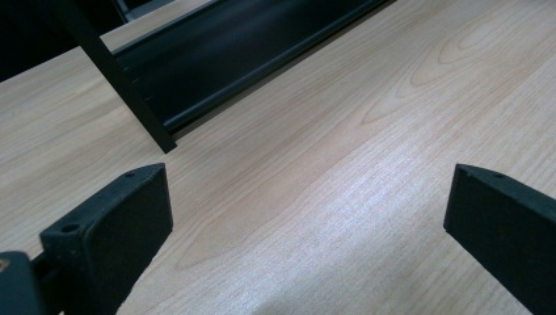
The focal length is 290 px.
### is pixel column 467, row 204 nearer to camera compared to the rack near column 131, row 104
yes

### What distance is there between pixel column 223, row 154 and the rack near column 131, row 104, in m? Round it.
0.06 m

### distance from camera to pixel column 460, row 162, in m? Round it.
0.14 m

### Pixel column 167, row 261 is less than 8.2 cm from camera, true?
no

